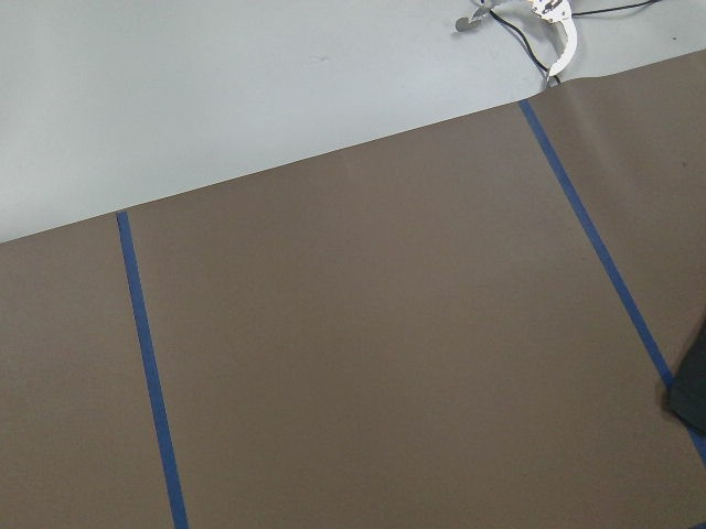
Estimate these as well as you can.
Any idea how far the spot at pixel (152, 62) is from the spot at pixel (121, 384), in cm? They're about 43.0 cm apart.
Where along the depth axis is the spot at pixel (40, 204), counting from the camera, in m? Close to 0.580 m.
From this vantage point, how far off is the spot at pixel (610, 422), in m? The spot at pixel (610, 422) sits about 0.412 m away.
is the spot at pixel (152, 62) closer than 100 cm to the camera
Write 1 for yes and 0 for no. 1
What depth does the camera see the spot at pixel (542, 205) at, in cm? 47.6 cm.
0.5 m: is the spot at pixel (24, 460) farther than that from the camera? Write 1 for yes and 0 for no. 0
